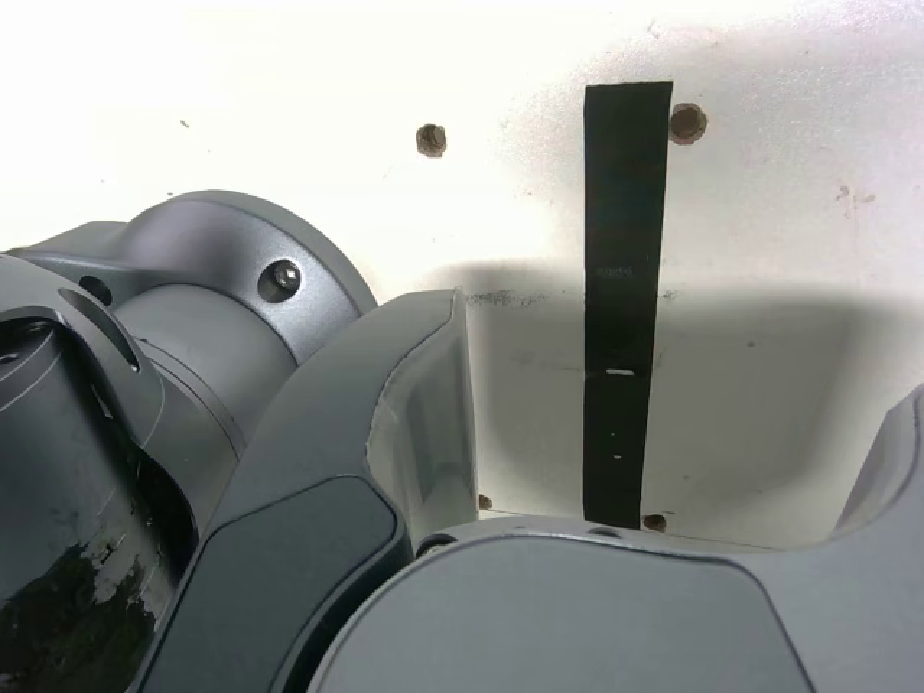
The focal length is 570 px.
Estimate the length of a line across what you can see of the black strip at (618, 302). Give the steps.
Physical size ~ 2.0 cm
Edges: (585, 300), (656, 305)
Apparent size = sqrt((656 - 585)**2 + (305 - 300)**2) = 71 px
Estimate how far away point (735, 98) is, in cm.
12.8
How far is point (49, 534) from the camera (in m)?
0.105
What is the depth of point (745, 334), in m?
0.157
